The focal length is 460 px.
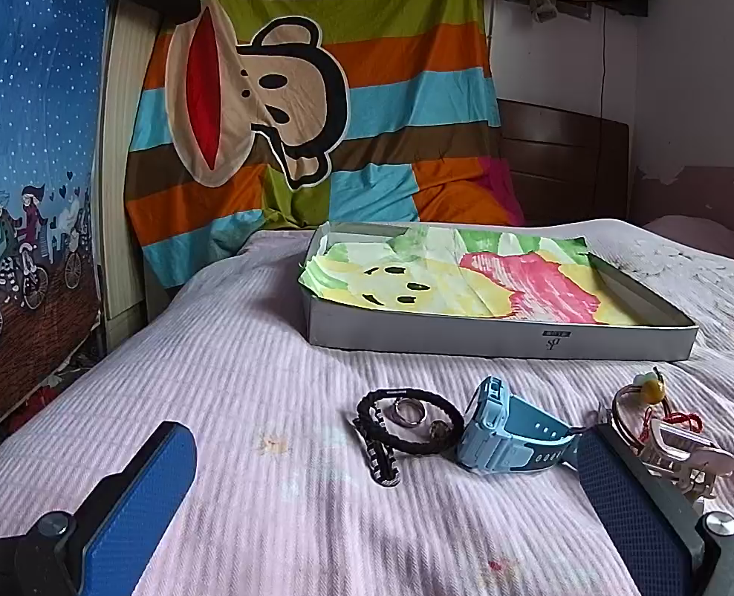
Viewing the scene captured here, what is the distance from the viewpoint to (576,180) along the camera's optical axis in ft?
5.588

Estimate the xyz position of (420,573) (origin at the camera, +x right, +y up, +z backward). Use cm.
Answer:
(1.9, -10.3, -14.9)

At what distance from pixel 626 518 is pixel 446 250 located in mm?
466

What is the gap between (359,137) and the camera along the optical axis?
4.909 feet

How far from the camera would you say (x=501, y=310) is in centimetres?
41.3

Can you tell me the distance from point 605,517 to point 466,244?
0.467m

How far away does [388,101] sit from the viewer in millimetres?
1508

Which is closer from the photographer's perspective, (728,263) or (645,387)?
(645,387)

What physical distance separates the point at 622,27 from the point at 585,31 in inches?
8.48

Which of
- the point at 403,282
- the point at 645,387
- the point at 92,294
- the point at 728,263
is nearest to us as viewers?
the point at 645,387

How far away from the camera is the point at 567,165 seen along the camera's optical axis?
1.690 m

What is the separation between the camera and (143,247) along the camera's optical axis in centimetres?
132.4

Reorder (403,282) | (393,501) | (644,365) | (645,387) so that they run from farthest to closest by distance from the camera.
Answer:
(403,282), (644,365), (645,387), (393,501)

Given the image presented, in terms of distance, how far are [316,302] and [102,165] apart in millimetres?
1179

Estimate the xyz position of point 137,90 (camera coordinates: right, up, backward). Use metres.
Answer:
(-0.740, 0.661, -1.226)

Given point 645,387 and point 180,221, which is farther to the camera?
point 180,221

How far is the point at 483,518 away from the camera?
0.568ft

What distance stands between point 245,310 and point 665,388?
31.9 centimetres

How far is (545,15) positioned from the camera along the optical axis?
149.8 centimetres

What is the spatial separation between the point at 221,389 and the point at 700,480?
0.844 ft

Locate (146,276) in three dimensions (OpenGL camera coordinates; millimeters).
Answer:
(-737, 70, -1407)

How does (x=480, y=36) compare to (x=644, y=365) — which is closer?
(x=644, y=365)

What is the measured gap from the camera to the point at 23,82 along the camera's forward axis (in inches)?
25.53
